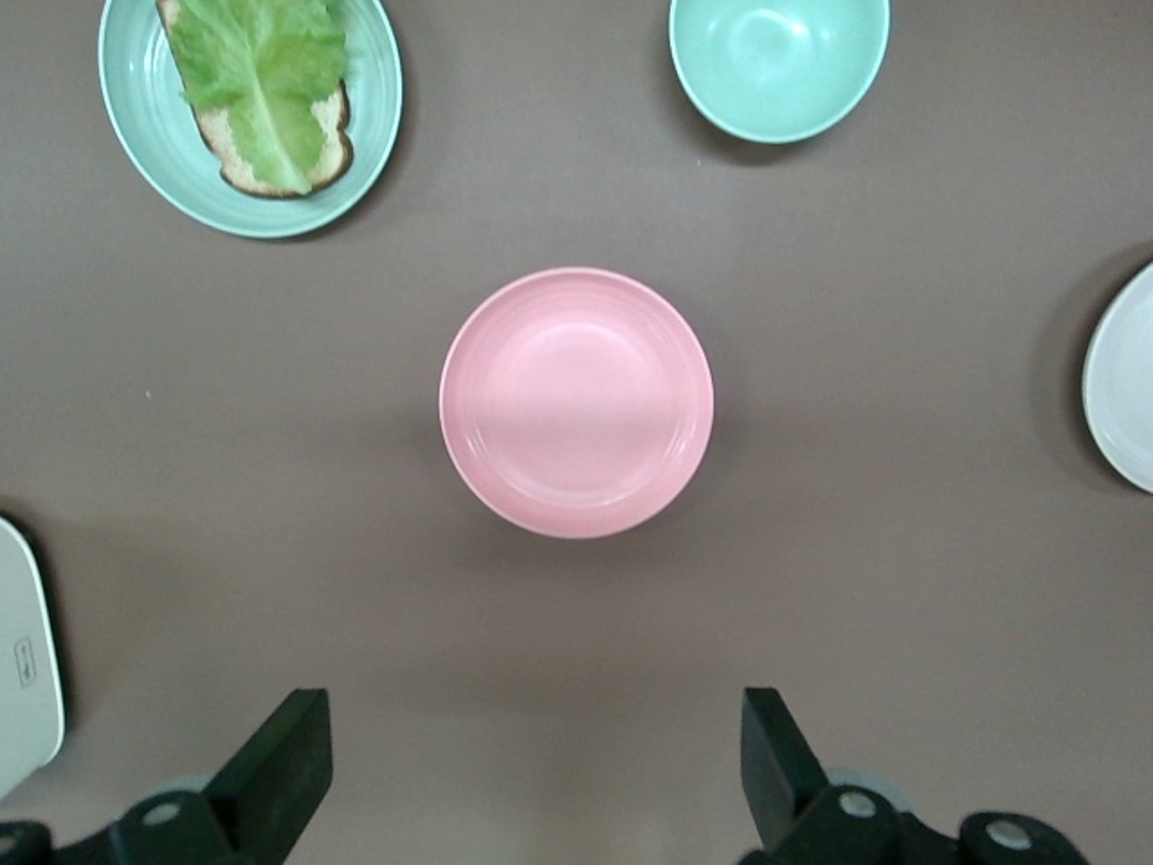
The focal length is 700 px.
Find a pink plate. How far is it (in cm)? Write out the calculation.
Position in the image: (573, 382)
Edge pixels: (440, 403), (712, 403)
Size in the image = 712 - 440 = 272 px
Actual size ≈ 19.7 cm
Depth = focal length * actual size / size in the image = 700 * 19.7 / 272 = 50.7 cm
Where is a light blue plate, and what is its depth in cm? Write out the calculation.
Position in the image: (775, 71)
Edge pixels: (678, 72), (876, 72)
Size in the image = 876 - 678 = 198 px
Actual size ≈ 12.2 cm
Depth = focal length * actual size / size in the image = 700 * 12.2 / 198 = 43.1 cm
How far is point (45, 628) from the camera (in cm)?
55.8
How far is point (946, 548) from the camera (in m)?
0.550
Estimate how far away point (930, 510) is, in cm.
54.3
